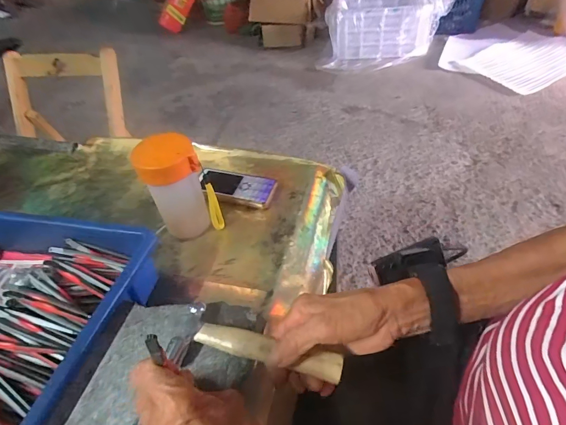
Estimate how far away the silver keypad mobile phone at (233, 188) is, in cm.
56.5
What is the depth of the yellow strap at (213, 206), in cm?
49.9
